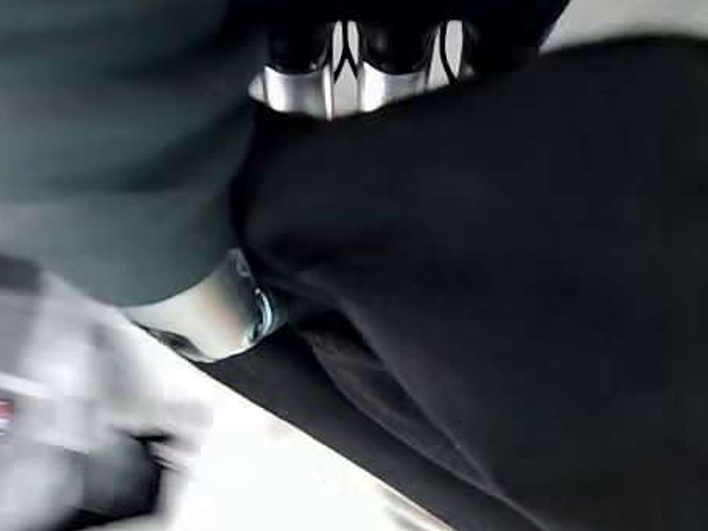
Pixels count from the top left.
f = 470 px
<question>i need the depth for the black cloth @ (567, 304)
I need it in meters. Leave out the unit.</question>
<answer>0.066</answer>
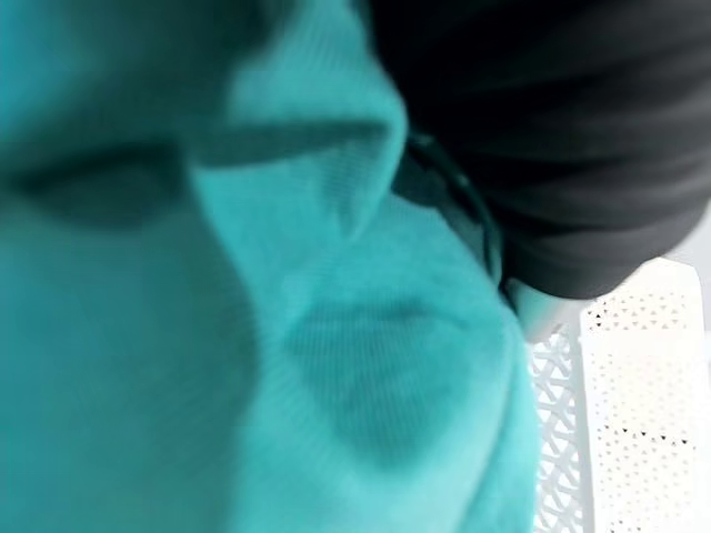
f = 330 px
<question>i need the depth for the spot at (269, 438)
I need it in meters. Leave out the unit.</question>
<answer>0.051</answer>
